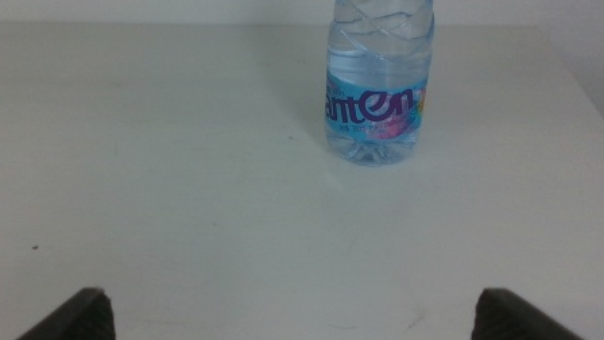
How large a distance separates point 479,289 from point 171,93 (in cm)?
29.0

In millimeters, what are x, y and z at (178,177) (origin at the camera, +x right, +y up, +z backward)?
(-82, -5, -399)

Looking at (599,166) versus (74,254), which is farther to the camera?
(599,166)

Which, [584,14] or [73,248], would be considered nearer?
[73,248]

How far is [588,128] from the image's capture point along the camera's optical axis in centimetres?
45.5

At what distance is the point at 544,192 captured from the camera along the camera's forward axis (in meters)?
0.392

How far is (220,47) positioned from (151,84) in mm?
90

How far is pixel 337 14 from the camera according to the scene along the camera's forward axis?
14.57 inches

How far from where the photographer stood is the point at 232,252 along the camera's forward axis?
34.1 cm

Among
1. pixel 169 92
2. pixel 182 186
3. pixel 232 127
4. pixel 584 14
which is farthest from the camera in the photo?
pixel 584 14

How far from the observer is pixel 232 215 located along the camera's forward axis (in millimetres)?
369

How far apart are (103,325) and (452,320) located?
0.752 ft

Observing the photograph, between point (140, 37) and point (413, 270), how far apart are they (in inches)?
14.98

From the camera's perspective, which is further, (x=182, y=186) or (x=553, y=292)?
(x=182, y=186)

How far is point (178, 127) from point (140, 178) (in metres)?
0.068

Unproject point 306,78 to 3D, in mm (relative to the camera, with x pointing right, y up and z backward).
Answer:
(4, 77, -517)

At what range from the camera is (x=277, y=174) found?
0.404m

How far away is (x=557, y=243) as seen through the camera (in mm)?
352

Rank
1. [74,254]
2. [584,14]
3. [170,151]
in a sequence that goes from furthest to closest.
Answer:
[584,14] > [170,151] > [74,254]

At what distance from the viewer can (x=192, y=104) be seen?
18.90 inches

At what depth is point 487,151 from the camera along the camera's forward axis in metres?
0.429

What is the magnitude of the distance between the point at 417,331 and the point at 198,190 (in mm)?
163

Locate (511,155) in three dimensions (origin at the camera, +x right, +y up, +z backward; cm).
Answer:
(14.1, 1.0, -42.4)
